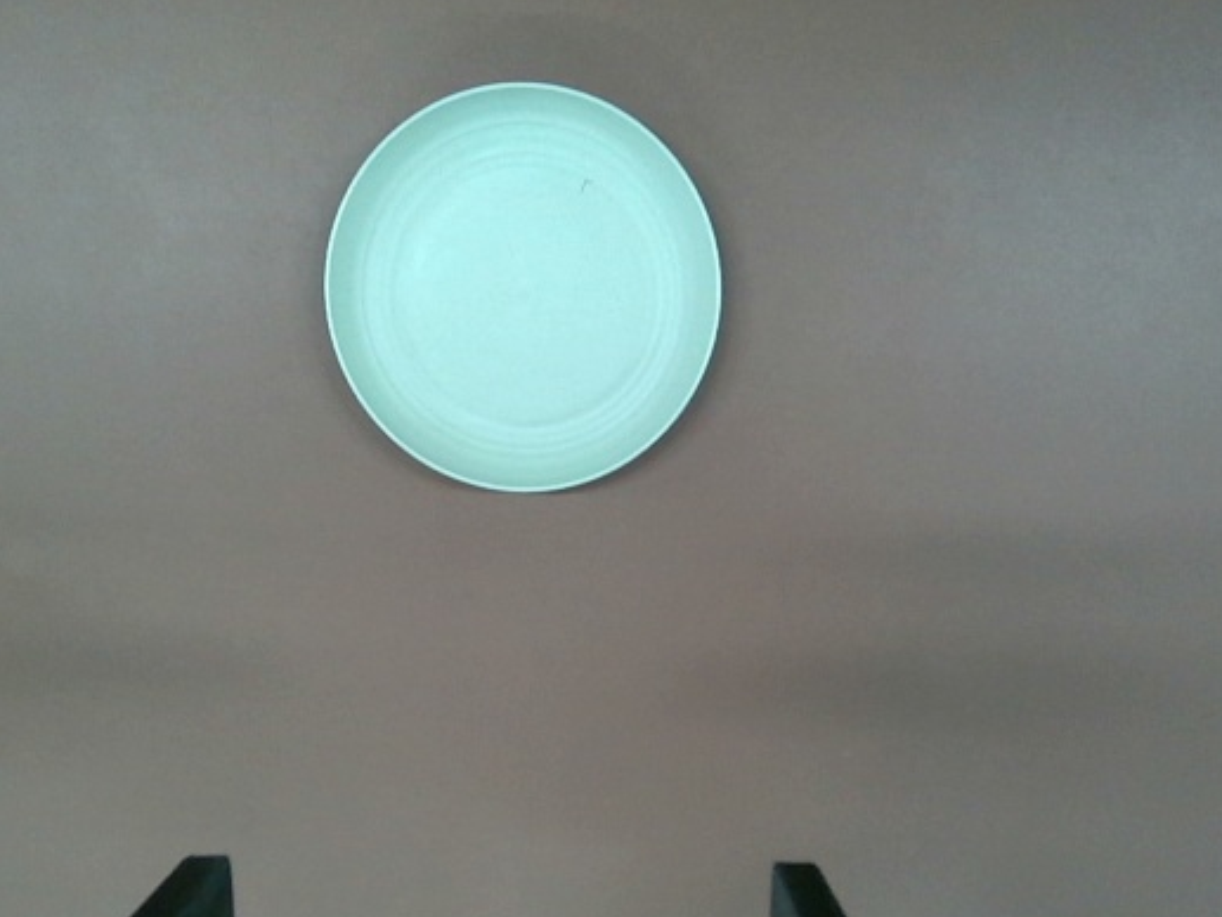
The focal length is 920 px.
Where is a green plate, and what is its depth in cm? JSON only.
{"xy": [523, 287], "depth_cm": 54.1}
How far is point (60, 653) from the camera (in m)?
0.606
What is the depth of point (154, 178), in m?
0.534
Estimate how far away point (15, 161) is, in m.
0.533
